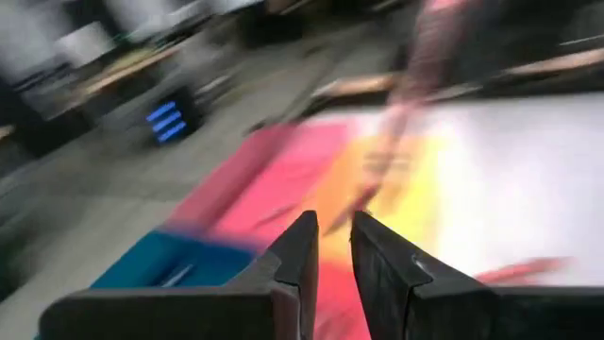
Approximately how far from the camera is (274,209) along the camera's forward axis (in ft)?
1.592

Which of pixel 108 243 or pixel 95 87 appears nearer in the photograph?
pixel 108 243

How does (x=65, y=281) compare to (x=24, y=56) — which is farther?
(x=24, y=56)

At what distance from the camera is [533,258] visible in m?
0.294

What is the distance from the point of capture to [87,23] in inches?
127.20

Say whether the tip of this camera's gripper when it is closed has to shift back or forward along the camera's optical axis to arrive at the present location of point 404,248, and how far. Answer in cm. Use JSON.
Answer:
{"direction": "back", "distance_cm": 3.4}

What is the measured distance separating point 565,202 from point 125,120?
3581 millimetres

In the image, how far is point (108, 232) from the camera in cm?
202.9

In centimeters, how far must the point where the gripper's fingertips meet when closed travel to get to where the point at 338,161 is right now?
43.3

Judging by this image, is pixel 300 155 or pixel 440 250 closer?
pixel 440 250

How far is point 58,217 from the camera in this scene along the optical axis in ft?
7.987

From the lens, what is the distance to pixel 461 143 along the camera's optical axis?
496mm

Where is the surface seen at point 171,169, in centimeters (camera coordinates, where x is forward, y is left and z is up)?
(254.1, 111.3, 3.1)

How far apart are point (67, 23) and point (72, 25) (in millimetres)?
40

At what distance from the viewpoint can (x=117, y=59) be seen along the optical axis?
10.200 feet

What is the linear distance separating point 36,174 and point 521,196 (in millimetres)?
4450

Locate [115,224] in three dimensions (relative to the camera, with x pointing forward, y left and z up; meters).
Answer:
(2.091, 1.305, -0.352)

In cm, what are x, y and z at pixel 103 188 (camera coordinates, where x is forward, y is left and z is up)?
(265.1, 176.2, -13.3)

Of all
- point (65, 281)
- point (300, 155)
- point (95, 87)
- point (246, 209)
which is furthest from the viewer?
point (95, 87)

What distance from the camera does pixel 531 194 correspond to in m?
0.361

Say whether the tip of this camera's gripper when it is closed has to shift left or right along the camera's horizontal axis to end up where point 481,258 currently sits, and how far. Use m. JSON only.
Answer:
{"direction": "right", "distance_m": 0.172}

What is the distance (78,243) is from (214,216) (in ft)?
6.973

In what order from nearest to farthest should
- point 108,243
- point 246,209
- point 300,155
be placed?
point 246,209
point 300,155
point 108,243

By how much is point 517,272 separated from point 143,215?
7.232 feet

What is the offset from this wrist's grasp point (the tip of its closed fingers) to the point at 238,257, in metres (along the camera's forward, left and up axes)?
(0.257, 0.090, -0.082)

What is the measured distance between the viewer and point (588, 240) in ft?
0.961

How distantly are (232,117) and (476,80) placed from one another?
2.752 m
